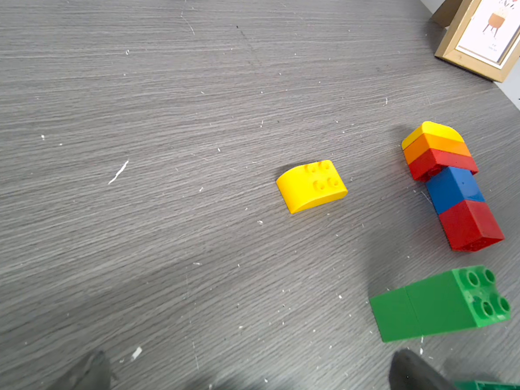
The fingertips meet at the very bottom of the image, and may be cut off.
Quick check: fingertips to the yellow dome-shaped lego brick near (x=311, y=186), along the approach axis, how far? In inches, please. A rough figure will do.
6 in
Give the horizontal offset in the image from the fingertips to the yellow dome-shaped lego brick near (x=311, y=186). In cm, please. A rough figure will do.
right 6 cm
